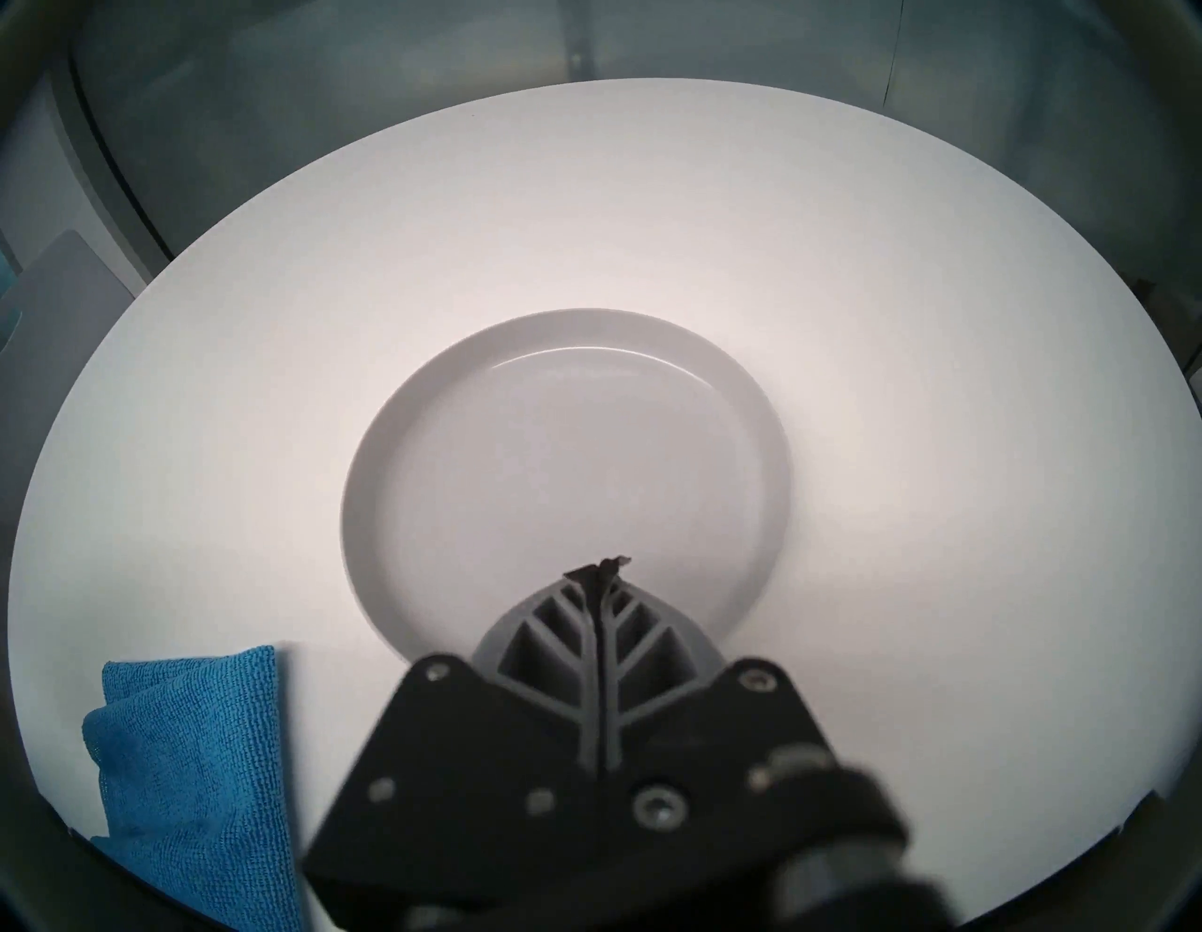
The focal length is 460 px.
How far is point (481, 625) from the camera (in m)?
0.172
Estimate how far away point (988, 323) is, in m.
0.235
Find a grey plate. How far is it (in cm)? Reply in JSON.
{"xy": [561, 441], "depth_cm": 21.4}
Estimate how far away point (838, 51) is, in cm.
52.9
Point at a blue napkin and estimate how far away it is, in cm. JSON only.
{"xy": [181, 742], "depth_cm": 13.8}
